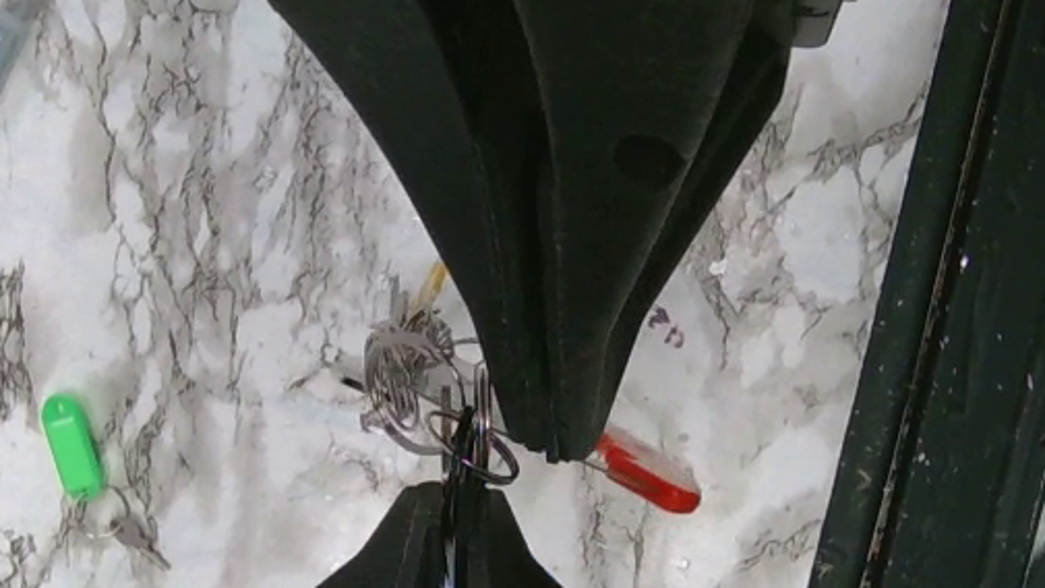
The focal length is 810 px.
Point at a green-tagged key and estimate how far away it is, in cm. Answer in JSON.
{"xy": [65, 419], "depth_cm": 35.8}
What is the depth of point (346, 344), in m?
0.360
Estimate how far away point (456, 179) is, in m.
0.102
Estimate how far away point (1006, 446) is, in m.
0.361
